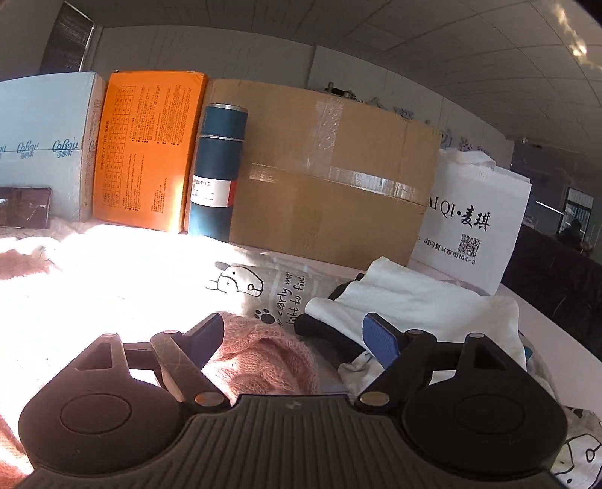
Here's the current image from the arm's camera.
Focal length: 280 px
What's the z-distance of point (405, 66) from the camera? No need to be exact. -> 317 cm.
For this image, is the camera closer to point (93, 199) or not, when compared with the white garment located at (414, 301)? Yes or no? -> No.
In the actual world, point (93, 199) is how far from point (390, 345)? No need to be exact. -> 55 cm.
Which one is deeper in the image, point (390, 345) or point (417, 41)? -> Point (417, 41).
checking depth order, point (384, 306) or point (184, 373) nearer the camera? -> Point (184, 373).
